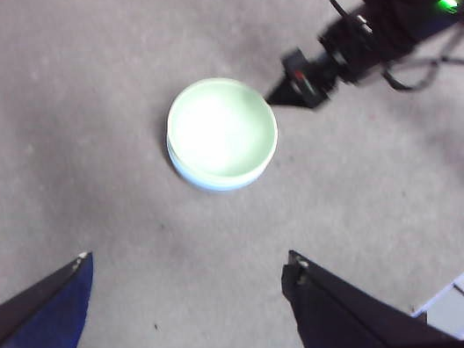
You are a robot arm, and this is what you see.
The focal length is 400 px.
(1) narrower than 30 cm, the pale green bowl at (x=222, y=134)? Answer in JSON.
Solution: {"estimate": true}
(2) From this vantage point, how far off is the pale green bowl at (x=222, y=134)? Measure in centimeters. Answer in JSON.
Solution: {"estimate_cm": 56}
